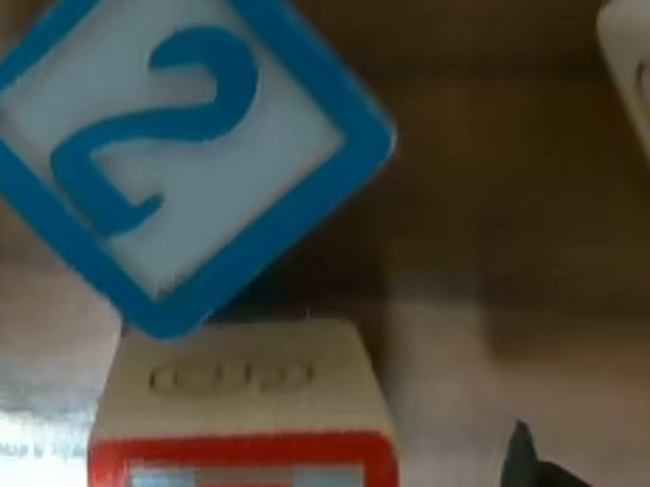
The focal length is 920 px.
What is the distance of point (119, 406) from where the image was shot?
92 mm

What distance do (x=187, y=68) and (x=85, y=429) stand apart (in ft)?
0.20

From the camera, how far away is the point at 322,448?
3.48 inches

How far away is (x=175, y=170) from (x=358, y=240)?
0.131ft

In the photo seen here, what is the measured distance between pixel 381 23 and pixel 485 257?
3.1 cm

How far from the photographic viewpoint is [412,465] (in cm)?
12.4

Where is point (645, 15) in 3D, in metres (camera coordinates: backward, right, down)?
(-0.099, 0.032, -0.023)

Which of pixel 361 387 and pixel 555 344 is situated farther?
pixel 555 344

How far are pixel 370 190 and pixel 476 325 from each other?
22 millimetres

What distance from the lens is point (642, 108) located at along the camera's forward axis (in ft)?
0.36

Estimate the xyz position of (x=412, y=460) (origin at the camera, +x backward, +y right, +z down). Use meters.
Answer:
(-0.124, 0.011, 0.028)

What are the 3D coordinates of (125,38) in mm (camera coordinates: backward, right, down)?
(-77, -17, -18)

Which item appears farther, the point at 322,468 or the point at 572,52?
the point at 572,52

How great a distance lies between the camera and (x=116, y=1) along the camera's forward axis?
0.249 feet

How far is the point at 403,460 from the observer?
4.88 inches

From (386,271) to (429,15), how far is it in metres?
0.03

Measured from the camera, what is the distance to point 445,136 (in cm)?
11.4

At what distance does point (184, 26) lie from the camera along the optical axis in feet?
0.25

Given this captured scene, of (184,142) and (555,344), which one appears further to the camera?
(555,344)

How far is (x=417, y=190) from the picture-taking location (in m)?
0.12
